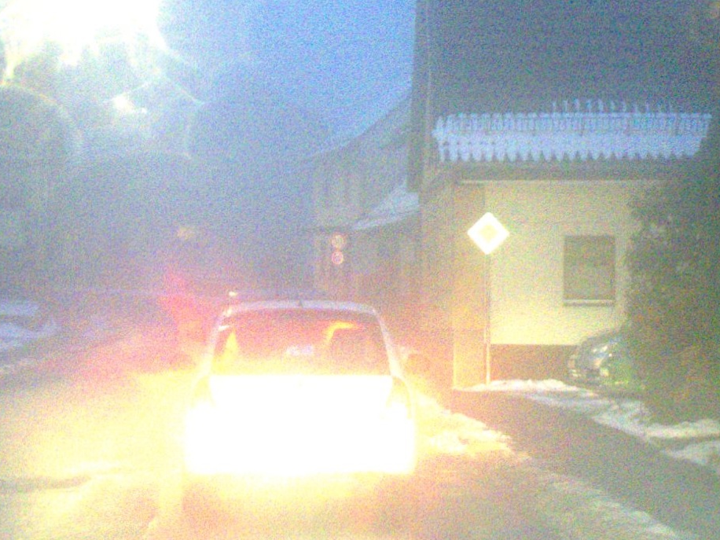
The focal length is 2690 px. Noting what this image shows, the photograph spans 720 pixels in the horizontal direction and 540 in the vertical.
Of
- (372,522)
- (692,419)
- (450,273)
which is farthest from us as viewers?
(450,273)

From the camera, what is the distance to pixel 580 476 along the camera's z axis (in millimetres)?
19528

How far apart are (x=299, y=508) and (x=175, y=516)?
81cm

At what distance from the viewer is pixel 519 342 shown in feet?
124

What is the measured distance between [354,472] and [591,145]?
69.0 feet

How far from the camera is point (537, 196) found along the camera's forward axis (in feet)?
123

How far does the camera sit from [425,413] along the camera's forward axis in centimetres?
1722

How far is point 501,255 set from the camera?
122 ft

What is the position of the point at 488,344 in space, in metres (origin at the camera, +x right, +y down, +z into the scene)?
(1.80, 1.04, 37.78)

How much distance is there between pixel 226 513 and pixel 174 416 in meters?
0.72

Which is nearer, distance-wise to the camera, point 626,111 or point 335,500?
point 335,500

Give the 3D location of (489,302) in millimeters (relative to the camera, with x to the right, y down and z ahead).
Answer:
(1811, 449, 37790)

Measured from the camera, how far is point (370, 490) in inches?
671

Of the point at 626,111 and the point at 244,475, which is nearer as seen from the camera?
the point at 244,475

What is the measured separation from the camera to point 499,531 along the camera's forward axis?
37.3m

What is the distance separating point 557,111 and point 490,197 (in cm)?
159

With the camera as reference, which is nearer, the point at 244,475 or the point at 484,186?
the point at 244,475

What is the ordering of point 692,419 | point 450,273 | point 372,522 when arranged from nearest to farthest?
point 372,522, point 692,419, point 450,273

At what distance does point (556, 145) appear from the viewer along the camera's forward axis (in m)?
37.6

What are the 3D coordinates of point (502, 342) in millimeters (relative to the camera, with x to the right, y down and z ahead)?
(2003, 1008, 37725)

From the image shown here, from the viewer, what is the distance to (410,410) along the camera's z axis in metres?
17.2

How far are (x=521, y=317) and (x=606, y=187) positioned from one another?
86.6 inches

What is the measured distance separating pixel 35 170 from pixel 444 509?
3728 centimetres
